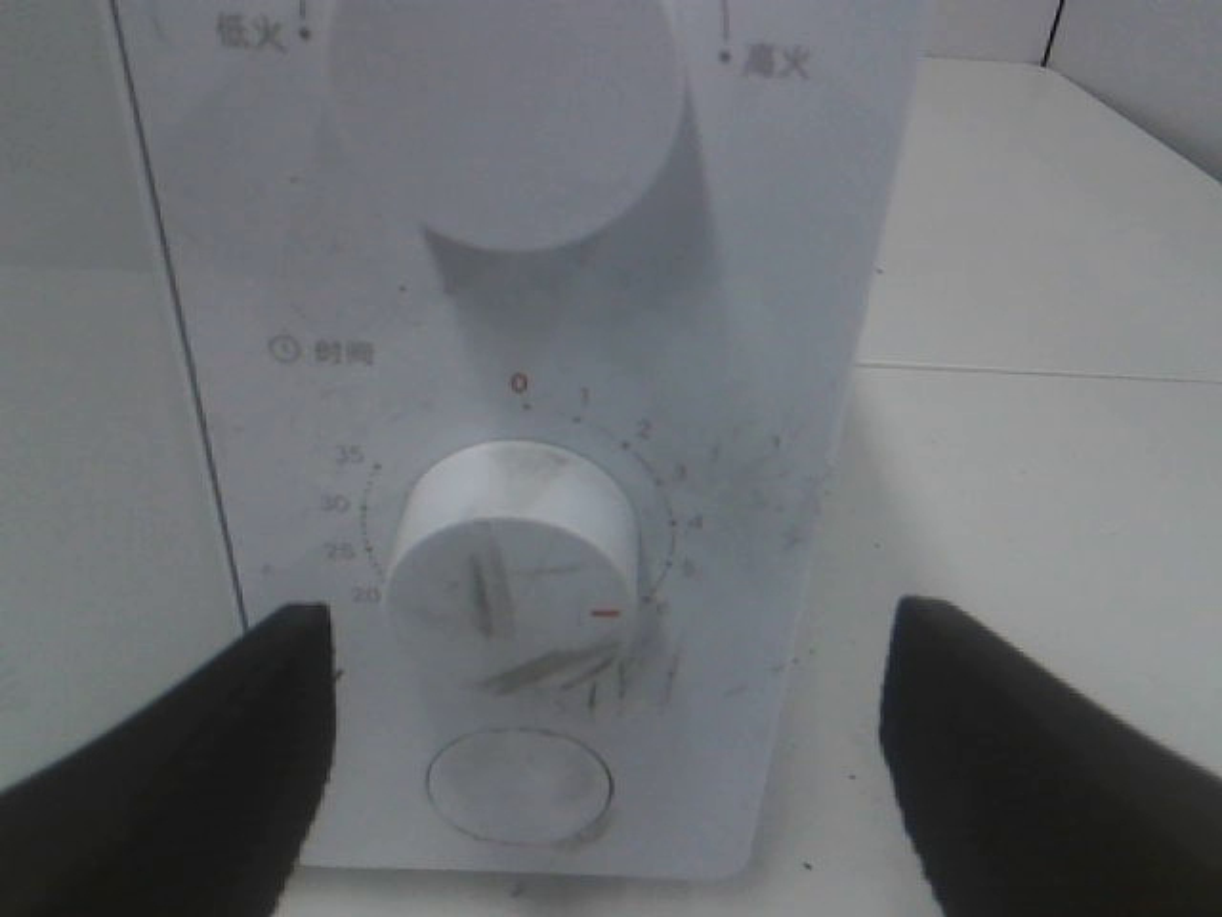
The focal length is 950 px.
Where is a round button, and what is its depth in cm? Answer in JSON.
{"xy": [522, 789], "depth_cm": 18.6}
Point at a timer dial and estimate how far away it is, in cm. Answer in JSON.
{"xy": [518, 553], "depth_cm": 13.2}
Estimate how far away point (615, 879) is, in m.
0.222
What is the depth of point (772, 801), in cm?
24.1
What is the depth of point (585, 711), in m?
0.174
